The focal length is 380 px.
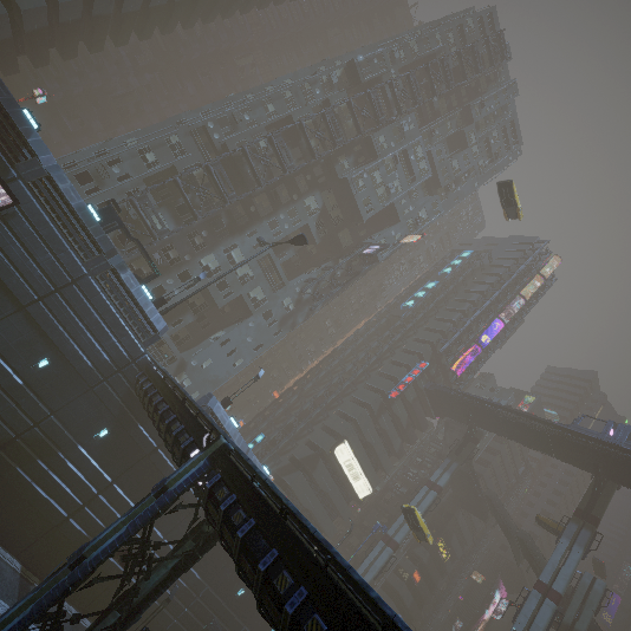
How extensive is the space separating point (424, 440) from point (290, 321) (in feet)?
132

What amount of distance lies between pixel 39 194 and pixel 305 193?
3011 centimetres

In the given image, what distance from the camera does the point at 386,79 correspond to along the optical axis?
2007 inches

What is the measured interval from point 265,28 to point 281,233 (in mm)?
54977

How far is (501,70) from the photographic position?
6515 cm

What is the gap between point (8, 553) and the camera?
22.5 meters

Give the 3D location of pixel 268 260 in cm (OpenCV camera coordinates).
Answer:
(-566, -679, 4574)

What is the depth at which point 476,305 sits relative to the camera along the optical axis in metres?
65.0

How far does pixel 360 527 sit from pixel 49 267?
59935mm

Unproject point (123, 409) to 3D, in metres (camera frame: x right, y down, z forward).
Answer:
(-12.32, 5.96, 24.65)

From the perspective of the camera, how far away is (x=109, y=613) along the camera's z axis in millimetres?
13589

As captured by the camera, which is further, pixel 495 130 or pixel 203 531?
pixel 495 130

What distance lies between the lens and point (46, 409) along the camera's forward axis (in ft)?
73.5

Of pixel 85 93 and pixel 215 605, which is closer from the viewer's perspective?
pixel 215 605

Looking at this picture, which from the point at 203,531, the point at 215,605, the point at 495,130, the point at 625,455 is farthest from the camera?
the point at 495,130

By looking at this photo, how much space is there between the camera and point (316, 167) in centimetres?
4672

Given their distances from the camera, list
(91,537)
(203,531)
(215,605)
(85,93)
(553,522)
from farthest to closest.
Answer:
(85,93)
(553,522)
(215,605)
(91,537)
(203,531)

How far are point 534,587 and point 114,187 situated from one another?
55.2m

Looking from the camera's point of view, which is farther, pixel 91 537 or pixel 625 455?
pixel 625 455

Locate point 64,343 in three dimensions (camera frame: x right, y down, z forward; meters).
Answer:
(-14.69, 1.57, 22.32)

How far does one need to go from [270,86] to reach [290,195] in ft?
44.7

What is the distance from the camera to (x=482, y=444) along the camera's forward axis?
7059cm

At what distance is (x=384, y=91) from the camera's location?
5142cm
